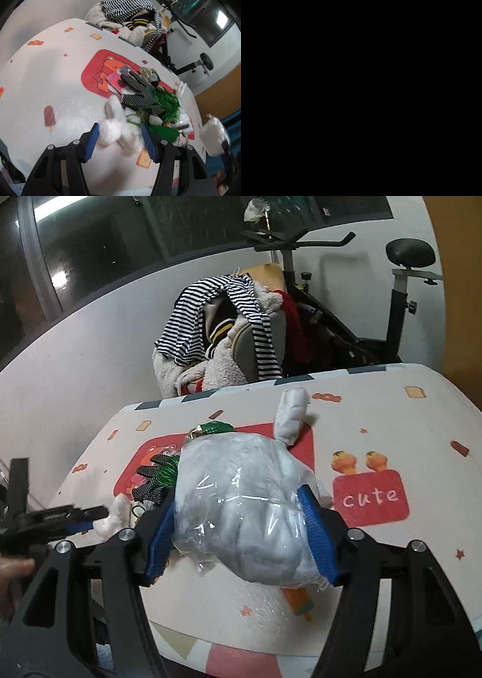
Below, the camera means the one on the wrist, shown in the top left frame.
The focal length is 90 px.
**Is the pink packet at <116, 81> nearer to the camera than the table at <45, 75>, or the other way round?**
The table.

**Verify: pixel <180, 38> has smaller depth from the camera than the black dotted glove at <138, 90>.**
Nope.

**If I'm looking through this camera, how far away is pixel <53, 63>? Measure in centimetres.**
16.3 cm.

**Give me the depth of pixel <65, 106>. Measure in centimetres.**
14.4 cm.

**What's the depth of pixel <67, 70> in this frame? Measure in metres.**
0.175 m.

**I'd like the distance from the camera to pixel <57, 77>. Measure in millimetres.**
156 mm.

